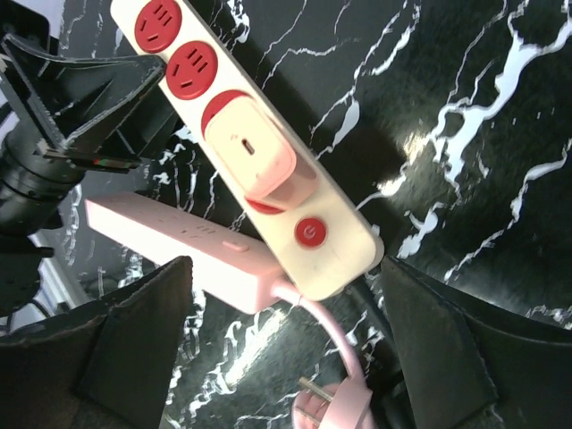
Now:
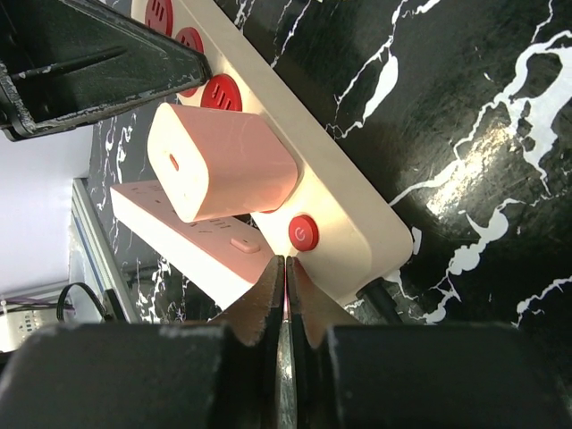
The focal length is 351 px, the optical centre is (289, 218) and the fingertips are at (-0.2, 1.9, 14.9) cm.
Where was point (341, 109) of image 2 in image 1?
[315, 137]
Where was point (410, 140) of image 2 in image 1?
[368, 163]
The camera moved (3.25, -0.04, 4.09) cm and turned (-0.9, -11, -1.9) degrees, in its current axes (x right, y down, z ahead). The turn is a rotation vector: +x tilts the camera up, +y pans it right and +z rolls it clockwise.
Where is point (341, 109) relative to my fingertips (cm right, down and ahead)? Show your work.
Match in image 1: (315, 137)
Lens distortion: small
With the camera's turn undone = (315, 137) rotated by (0.9, 11, 1.9) degrees = (388, 130)
Parallax in x = 388 − 341 = 47 px
Pixels from centre = 388 − 289 = 99 px
Depth = (focal length × move right − pixels from centre × move ahead) ÷ parallax = (351 × 3.25 − 99 × 4.09) ÷ 47 = (1140.75 − 404.91) ÷ 47 = 735.84 ÷ 47 = 15.7 cm
Right of the camera = (x − centre x) × depth ÷ focal length = (341 − 289) × 15.7 ÷ 351 = 2.3 cm
Down from the camera = (y − centre y) × depth ÷ focal length = (109 − 218) × 15.7 ÷ 351 = -4.9 cm
From the fingertips = (right, down, depth) − fingertips = (2.3, -4.9, 15.7) − (-0.2, 1.9, 14.9) = (2.5, -6.8, 0.8) cm
Between the fingers? no
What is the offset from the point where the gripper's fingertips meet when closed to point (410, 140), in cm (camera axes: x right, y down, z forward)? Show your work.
Match in image 1: (368, 163)
Lens distortion: small
With the camera's turn undone = (368, 163) rotated by (0.9, 11, 1.9) degrees = (445, 158)
Parallax in x = 445 − 410 = 35 px
Pixels from centre = 445 − 289 = 156 px
Depth = (focal length × move right − pixels from centre × move ahead) ÷ parallax = (351 × 3.25 − 156 × 4.09) ÷ 35 = (1140.75 − 638.04) ÷ 35 = 502.71 ÷ 35 = 14.4 cm
Right of the camera = (x − centre x) × depth ÷ focal length = (410 − 289) × 14.4 ÷ 351 = 5.0 cm
Down from the camera = (y − centre y) × depth ÷ focal length = (140 − 218) × 14.4 ÷ 351 = -3.2 cm
From the fingertips = (right, down, depth) − fingertips = (5.0, -3.2, 14.4) − (-0.2, 1.9, 14.9) = (5.2, -5.1, -0.5) cm
Between the fingers? no
